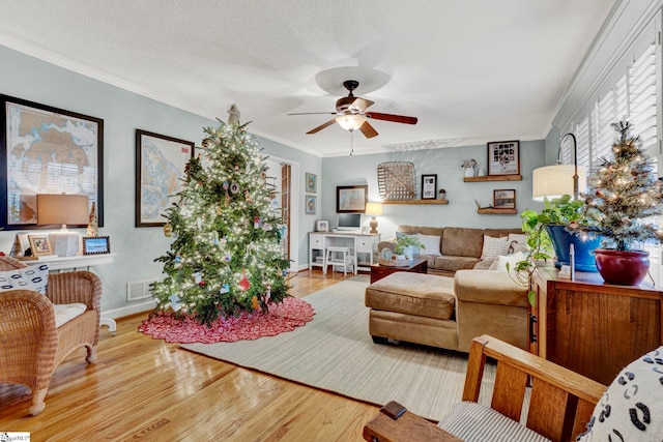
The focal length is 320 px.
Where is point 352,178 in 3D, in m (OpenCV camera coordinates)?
(0.45, -0.90, 6.85)

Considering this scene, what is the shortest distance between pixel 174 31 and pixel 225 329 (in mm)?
2564

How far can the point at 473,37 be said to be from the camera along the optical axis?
2479mm

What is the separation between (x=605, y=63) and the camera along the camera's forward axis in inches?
101

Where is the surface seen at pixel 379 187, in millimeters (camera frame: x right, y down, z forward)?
(969, -667, 6520)

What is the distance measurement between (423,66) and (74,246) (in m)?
3.46

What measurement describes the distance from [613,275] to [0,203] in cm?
394

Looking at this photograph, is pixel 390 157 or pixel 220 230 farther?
pixel 390 157

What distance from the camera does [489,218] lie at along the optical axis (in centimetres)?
569

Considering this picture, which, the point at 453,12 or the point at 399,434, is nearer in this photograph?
the point at 399,434

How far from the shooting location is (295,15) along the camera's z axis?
87.2 inches

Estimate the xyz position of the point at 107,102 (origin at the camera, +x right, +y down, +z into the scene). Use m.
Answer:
(-2.27, -1.20, 3.28)

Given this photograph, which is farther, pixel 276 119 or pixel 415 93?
pixel 276 119

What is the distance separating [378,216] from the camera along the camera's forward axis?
260 inches

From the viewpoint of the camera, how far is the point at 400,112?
4180 mm

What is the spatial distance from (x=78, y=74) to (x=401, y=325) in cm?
374

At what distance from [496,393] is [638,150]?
104 centimetres

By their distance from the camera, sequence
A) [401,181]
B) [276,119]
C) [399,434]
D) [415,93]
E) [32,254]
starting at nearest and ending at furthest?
[399,434] < [32,254] < [415,93] < [276,119] < [401,181]

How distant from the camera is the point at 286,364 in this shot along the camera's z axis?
242 centimetres

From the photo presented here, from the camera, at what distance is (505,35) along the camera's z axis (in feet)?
8.05

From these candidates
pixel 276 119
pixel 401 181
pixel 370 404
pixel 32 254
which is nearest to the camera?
pixel 370 404

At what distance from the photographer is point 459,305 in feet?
8.02

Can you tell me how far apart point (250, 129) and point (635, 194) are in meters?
4.74
